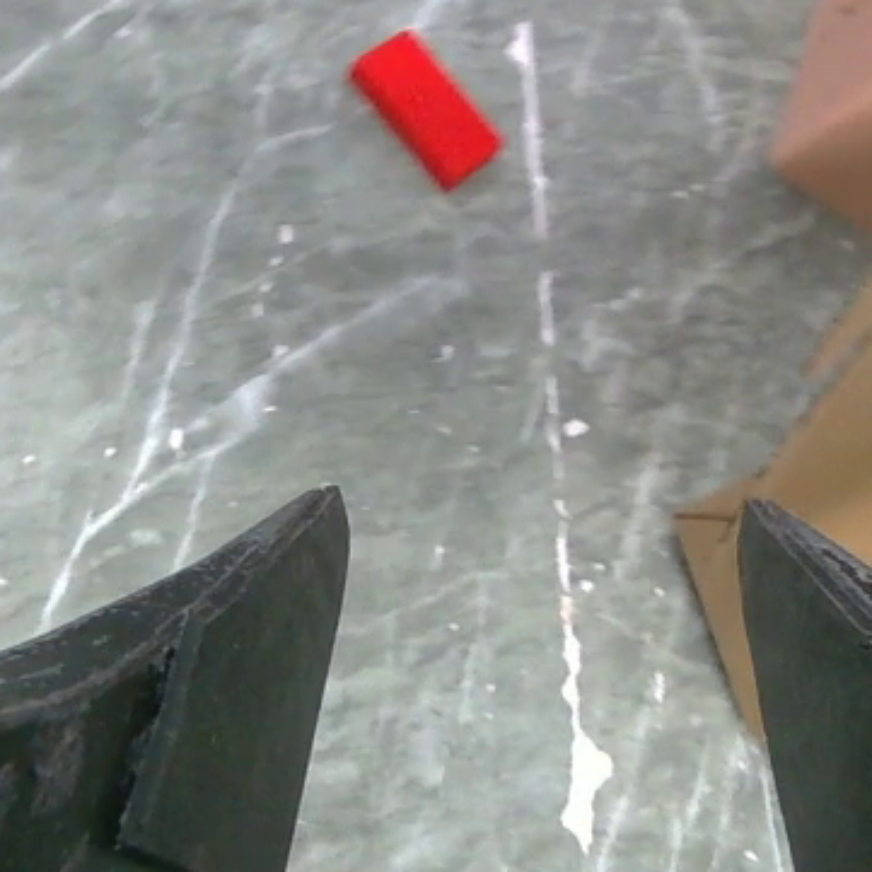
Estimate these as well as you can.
Is the red block located at (x=399, y=73) positioned to the left of the end effector? Answer in JSON. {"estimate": true}
Is advancing the gripper 60 cm too little to take its fingertips up to the red block located at (x=399, y=73)? Answer in JSON. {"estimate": false}
